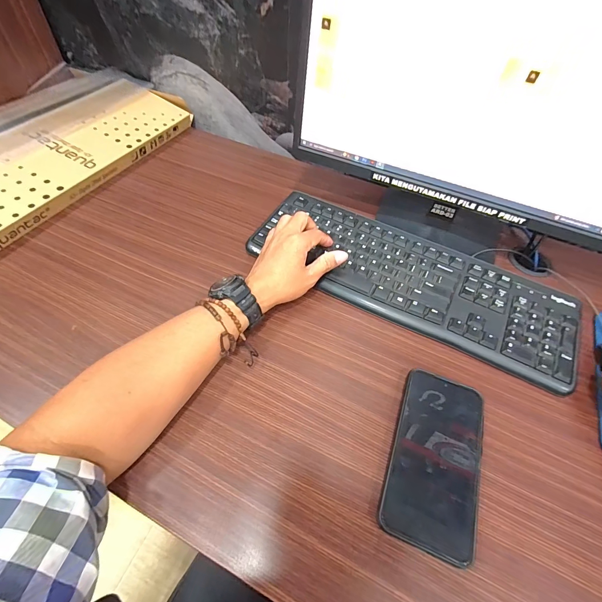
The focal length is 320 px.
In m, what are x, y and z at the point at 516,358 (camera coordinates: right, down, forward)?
(0.251, 0.067, 0.378)

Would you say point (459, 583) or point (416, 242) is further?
point (416, 242)

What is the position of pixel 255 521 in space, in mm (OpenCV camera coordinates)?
(-39, 191, 276)

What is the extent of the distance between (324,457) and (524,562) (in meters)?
0.183

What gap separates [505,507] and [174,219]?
54.6cm

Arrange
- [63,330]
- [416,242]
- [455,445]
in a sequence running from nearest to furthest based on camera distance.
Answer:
[455,445] → [63,330] → [416,242]

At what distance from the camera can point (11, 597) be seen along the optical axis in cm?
17.0

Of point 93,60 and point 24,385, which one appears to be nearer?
point 24,385

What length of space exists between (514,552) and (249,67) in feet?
2.512

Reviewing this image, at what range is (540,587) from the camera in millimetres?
265

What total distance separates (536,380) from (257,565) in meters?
0.349

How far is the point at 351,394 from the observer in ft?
1.154

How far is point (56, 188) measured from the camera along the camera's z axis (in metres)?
0.502

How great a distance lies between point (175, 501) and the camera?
11.03 inches

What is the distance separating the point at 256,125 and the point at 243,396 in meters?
0.567

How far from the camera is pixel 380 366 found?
0.374 m

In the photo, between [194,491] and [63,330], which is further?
[63,330]

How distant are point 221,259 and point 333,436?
289mm

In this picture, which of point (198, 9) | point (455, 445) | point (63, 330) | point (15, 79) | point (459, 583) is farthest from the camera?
point (15, 79)

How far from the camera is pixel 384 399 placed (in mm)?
351

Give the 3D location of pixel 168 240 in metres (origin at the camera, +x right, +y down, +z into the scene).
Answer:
(-0.202, -0.092, 0.482)

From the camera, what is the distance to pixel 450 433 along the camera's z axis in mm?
321

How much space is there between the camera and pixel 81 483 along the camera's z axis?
23.1 centimetres
